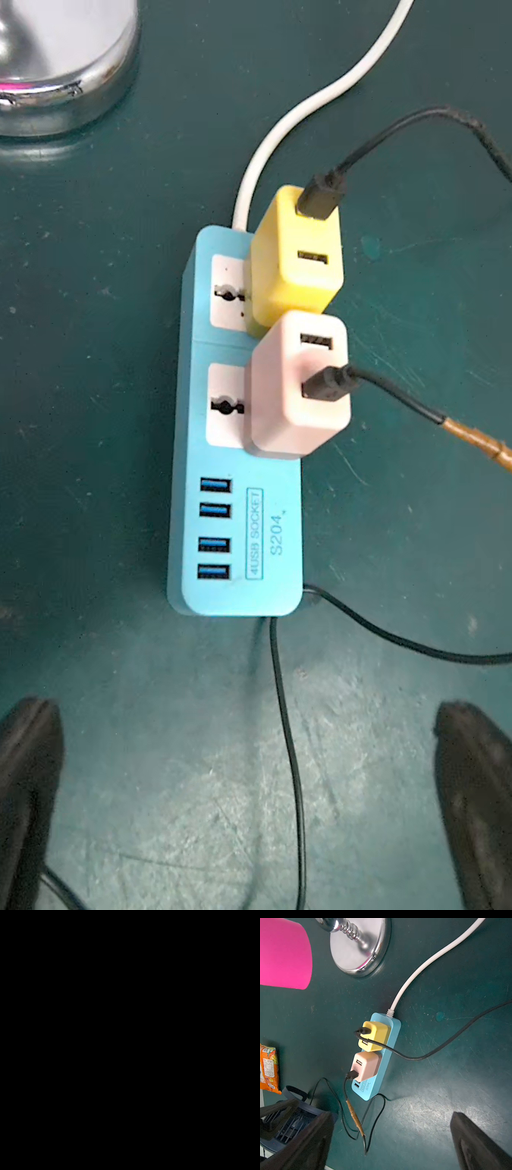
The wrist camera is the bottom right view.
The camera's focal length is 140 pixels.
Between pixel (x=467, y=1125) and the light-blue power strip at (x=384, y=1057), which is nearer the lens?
pixel (x=467, y=1125)
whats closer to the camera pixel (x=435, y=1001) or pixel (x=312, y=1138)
pixel (x=312, y=1138)
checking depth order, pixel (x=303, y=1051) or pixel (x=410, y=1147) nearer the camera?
pixel (x=410, y=1147)
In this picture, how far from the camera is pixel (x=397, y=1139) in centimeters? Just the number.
28.6
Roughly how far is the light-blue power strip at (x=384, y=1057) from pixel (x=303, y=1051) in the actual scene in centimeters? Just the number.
30.0
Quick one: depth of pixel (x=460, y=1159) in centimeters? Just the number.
8.9
